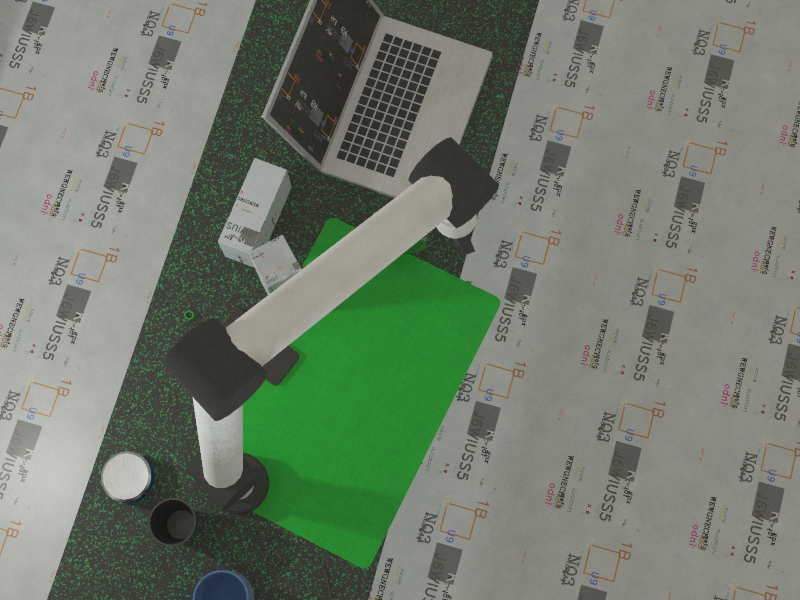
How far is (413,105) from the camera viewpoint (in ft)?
7.17

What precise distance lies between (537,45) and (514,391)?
87.9 centimetres

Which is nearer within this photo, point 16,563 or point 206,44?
point 16,563

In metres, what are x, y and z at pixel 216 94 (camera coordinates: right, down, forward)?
(-0.454, -0.509, 2.929)

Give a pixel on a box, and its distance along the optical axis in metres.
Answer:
[255,211], 2.048 metres

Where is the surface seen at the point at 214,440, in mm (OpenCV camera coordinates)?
(-237, 180, 1513)

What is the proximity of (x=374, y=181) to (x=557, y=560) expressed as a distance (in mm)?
1034

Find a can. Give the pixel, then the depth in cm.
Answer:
[127,477], 199.8 cm

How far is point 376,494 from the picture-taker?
2.03m

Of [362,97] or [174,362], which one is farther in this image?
[362,97]

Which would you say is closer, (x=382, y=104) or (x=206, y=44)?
(x=382, y=104)

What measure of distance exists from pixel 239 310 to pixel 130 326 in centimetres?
77.8

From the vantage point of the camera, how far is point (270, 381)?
2.06 meters

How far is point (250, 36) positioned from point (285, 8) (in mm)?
87

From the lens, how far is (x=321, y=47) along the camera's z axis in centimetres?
208.0

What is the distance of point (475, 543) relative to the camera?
8.767ft

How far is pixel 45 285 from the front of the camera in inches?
110.69

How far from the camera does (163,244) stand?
9.306ft

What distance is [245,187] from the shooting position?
6.754 feet
